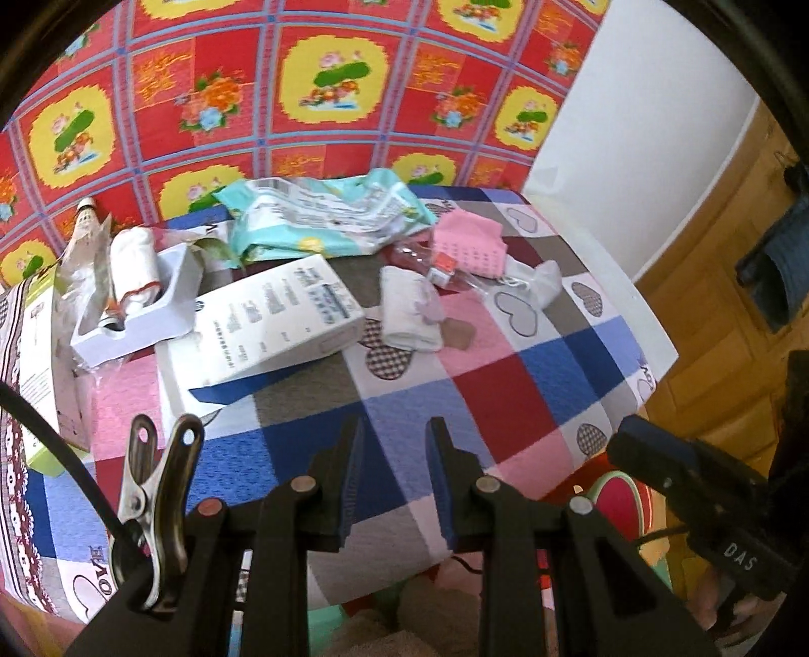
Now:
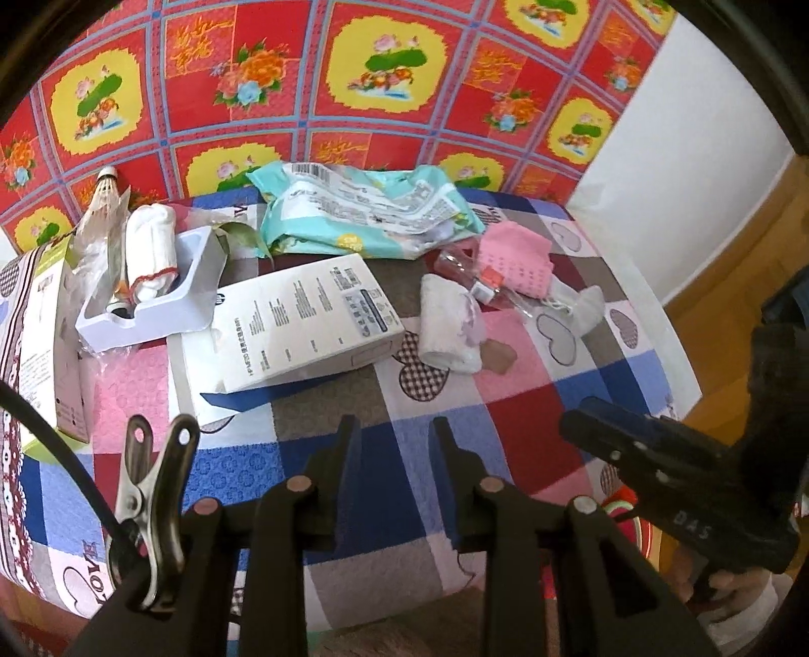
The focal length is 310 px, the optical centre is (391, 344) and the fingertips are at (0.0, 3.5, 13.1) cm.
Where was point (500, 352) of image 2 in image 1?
[459, 329]
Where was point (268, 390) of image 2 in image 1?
[248, 381]
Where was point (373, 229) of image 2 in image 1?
[332, 231]
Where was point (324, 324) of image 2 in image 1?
[292, 317]
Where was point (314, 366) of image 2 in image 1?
[287, 354]
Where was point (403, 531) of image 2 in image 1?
[384, 501]
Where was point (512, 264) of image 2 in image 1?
[466, 249]
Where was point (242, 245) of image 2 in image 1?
[216, 259]
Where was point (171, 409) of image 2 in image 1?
[164, 410]
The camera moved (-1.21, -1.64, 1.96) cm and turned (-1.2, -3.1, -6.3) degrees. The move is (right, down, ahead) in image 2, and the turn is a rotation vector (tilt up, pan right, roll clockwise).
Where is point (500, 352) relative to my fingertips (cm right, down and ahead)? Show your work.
In image 1: (459, 329)
Lens distortion: too large to triangulate
Depth by eye ~ 23.2 cm
Right of the camera ~ 8.5 cm
Down from the camera ~ 0.6 cm
From the fingertips = (right, down, depth) - fingertips = (8.5, 0.6, 23.2) - (0.0, 3.5, 13.1) = (8.5, -2.9, 10.1) cm
Between the fingers? no
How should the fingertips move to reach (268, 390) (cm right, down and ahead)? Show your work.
In image 1: (248, 381)
Lens distortion: small
Corrected for the turn = (248, 381) rotated by (1.2, 3.1, 6.3) degrees = (265, 359)
Parallax in y = 359 - 390 = -31 px
Pixels from centre = 359 - 344 = 15 px
Depth = (focal length * move down - pixels from centre * move ahead) / parallax = (310 * (-1.64) - 15 * 1.96) / (-31) = (-508.4 - 29.4) / (-31) = -537.8 / (-31) = 17.3 cm
Right of the camera ~ -7.4 cm
Down from the camera ~ 2.7 cm
From the fingertips = (right, down, depth) - fingertips = (-7.4, 2.7, 17.3) - (0.0, 3.5, 13.1) = (-7.4, -0.8, 4.2) cm
Between the fingers? no
